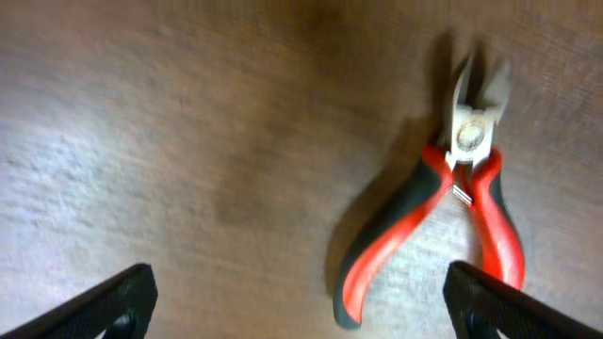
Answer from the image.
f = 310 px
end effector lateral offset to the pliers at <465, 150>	Right by 1.9 inches.
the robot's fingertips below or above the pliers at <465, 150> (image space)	Below.
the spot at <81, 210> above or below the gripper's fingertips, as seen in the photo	Above.
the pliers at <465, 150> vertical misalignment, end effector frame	Up by 1.5 inches.
